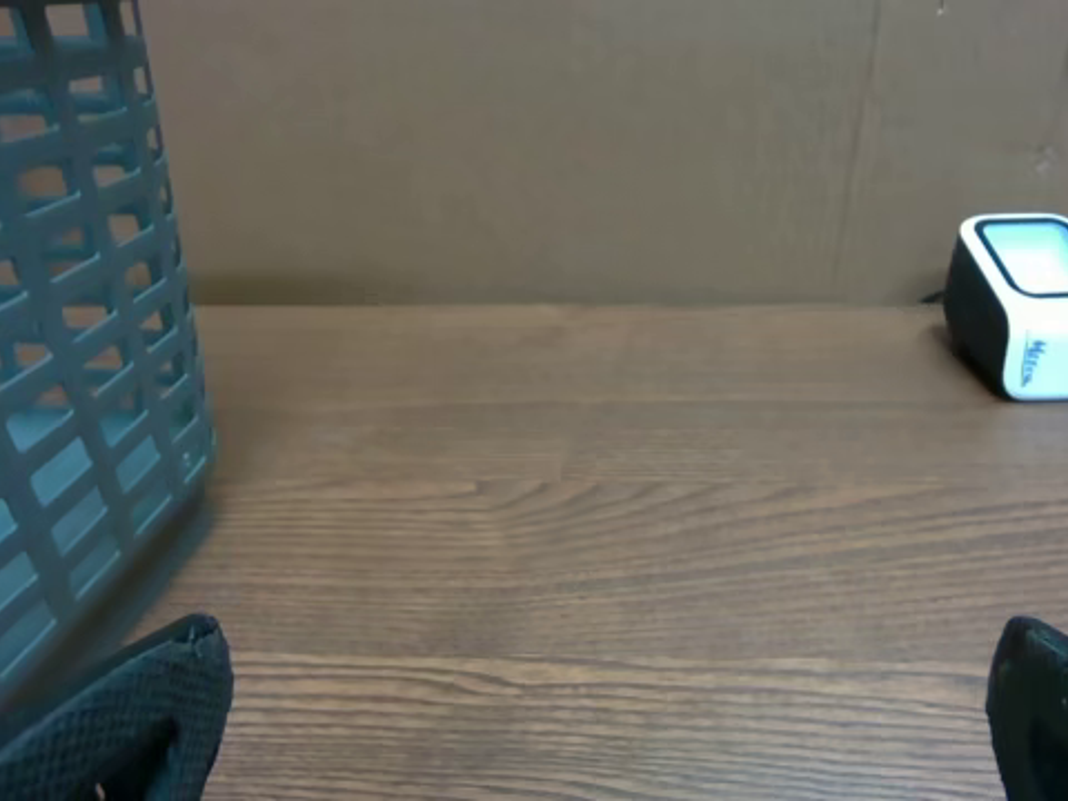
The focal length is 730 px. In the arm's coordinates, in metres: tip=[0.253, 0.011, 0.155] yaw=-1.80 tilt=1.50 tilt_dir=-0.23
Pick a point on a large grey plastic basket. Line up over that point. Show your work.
Large grey plastic basket: pixel (21, 379)
Where the gripper would land: below the image
Offset right in the image ≈ -0.189 m
Offset up in the image ≈ 0.140 m
Image right, in the arm's axes = (cos(yaw), sin(yaw)) = (cos(-1.80), sin(-1.80)) = (-0.227, -0.974)
Image up, in the arm's axes = (-sin(yaw), cos(yaw)) = (0.974, -0.227)
Move = offset right · image right + offset up · image up = -0.189 · (-0.227, -0.974) + 0.140 · (0.974, -0.227) = (0.179, 0.152) m
New position = tip + move = (0.253, 0.011) + (0.179, 0.152) = (0.432, 0.163) m
Length of the move = √(0.179² + 0.152²) = 0.235 m
Already lined up (within 0.02 m)? 0.235 ≥ 0.02, so no
